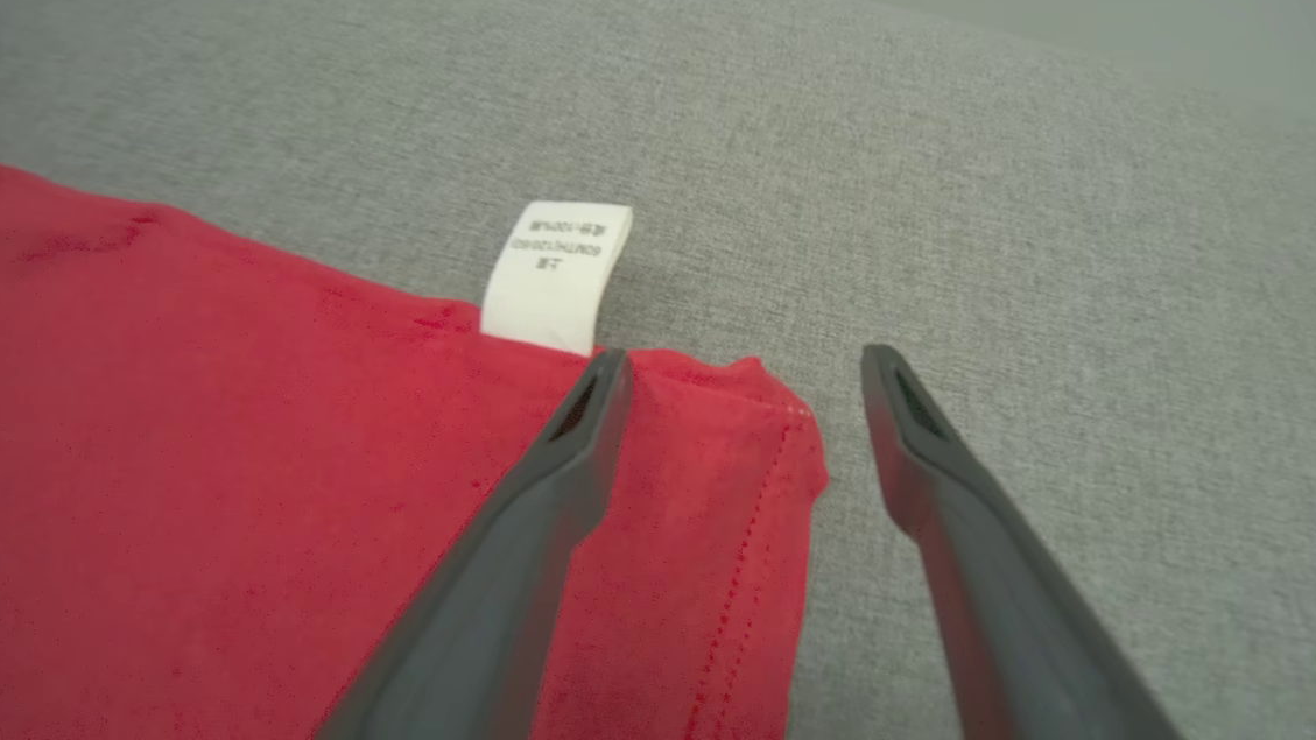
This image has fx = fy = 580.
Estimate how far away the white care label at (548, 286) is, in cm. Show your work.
Real span ≈ 3.2 cm
Edges: (531, 343), (575, 201)
Apparent span = √((575 − 531)² + (343 − 201)²) = 149 px
Distance = focal length × real span / apparent span = 580 × 3.2 / 149 = 12.5 cm
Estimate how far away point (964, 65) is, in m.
0.216
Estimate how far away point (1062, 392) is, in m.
0.147
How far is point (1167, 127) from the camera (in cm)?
21.3
